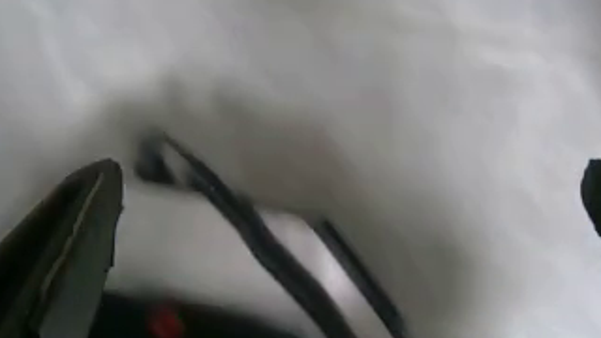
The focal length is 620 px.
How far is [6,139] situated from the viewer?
88.2cm

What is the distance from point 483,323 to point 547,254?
0.111 meters

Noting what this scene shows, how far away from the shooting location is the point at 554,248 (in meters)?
0.705

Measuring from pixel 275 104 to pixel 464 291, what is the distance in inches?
12.87

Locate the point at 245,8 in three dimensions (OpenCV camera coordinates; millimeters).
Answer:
(-70, -204, 793)

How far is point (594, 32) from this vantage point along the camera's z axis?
2.274ft

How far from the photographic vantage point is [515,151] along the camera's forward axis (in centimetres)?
71.4

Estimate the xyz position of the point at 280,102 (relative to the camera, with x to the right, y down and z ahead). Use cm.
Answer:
(-2.4, -8.3, 77.8)

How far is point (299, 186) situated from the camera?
774 mm

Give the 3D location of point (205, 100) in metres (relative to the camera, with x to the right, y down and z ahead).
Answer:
(-0.122, -0.088, 0.803)

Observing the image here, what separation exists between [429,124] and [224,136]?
0.258m

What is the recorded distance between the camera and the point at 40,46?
0.863 m

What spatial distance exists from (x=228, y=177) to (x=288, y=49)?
0.585 ft

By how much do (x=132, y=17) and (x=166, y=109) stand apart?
13.3cm

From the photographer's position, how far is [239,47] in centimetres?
79.3

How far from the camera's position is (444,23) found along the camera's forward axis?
733 mm

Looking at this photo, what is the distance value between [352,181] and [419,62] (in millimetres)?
163

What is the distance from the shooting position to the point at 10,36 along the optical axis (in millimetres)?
869
